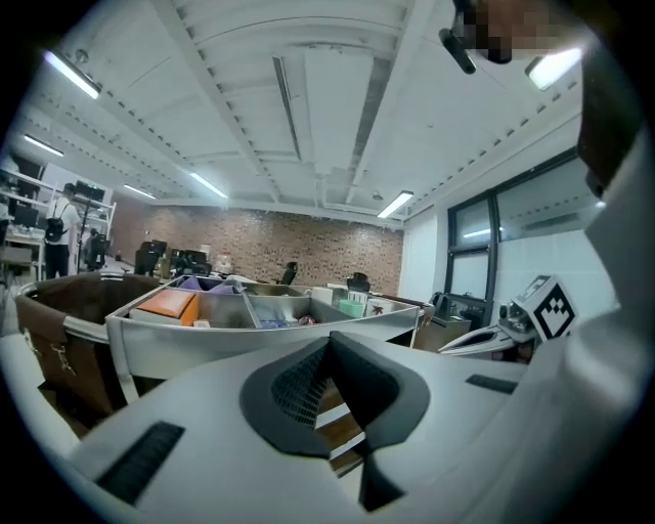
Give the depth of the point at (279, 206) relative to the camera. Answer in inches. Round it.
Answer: 149 in
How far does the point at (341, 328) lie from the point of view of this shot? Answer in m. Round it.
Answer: 0.28 m
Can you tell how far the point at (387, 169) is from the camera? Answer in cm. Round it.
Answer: 223 cm
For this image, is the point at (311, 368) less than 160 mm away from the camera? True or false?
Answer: true
